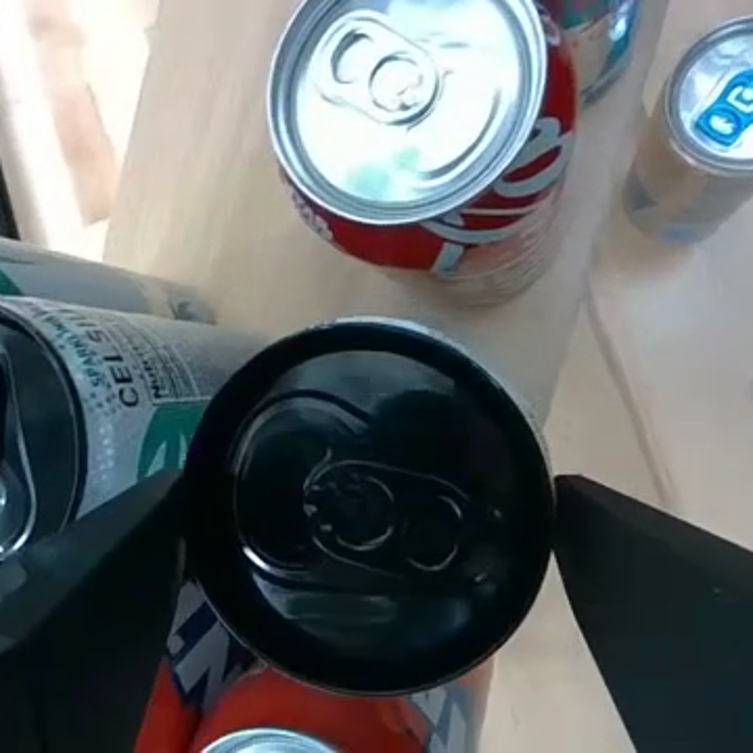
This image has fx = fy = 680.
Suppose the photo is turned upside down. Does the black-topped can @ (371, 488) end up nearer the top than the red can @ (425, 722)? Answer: no
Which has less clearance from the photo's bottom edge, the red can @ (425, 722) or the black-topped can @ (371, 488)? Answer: the red can
